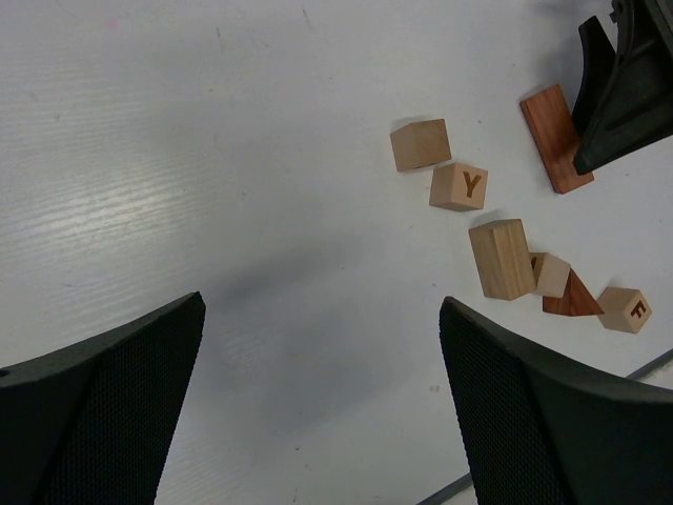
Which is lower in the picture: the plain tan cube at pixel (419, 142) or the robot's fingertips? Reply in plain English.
The robot's fingertips are lower in the picture.
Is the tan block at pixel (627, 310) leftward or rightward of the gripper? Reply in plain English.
Relative to the gripper, the tan block at pixel (627, 310) is on the right.
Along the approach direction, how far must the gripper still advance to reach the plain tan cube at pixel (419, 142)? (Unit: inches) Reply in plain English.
To be level with the plain tan cube at pixel (419, 142), the gripper must still advance 6.5 inches.
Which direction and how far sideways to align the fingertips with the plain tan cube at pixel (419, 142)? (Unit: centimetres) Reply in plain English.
The horizontal offset in the image from the tool tip to the plain tan cube at pixel (419, 142) is 6.3 centimetres to the right.
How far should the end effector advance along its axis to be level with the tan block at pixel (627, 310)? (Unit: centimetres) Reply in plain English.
In the pointing direction, the distance still to close between the jaws and the tan block at pixel (627, 310) is 11.7 centimetres.
